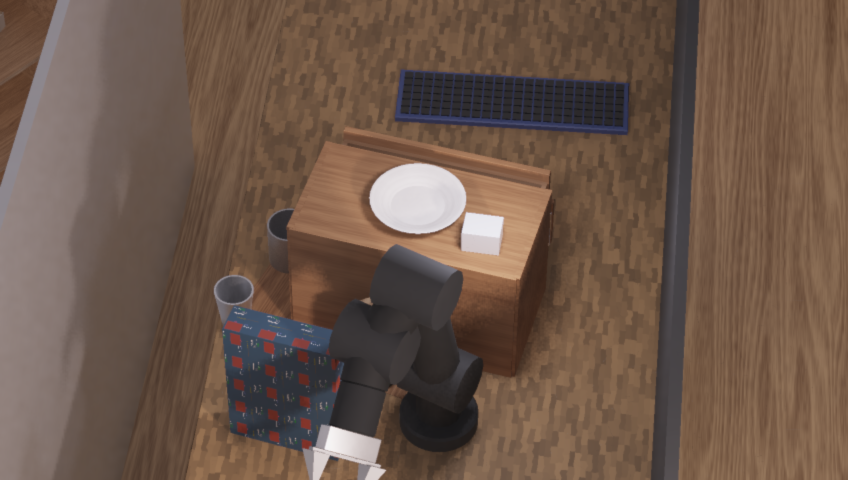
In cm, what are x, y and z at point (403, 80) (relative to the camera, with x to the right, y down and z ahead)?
(-3.9, -30.2, 468.3)

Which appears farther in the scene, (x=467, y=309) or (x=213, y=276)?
(x=213, y=276)

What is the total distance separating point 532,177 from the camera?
422.3 centimetres

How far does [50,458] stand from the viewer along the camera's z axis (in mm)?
4248

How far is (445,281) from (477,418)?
45.1cm

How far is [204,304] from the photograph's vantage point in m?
5.25

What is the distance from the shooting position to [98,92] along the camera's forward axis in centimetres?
439.8

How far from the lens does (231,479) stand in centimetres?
406.1

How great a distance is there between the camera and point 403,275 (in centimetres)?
374.7

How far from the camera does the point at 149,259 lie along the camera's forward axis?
505.2 cm

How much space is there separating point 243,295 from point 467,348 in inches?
15.89

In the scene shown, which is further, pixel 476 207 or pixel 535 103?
pixel 535 103

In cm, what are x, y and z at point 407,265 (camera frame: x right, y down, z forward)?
(-2.5, 3.9, 375.3)

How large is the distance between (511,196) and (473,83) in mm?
572

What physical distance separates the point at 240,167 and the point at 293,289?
135.1 centimetres

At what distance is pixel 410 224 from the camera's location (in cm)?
410.3

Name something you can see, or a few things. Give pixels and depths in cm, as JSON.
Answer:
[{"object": "box", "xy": [482, 233], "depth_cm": 403.6}, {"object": "plate", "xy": [417, 198], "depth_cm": 414.4}]

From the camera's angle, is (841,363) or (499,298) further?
(841,363)
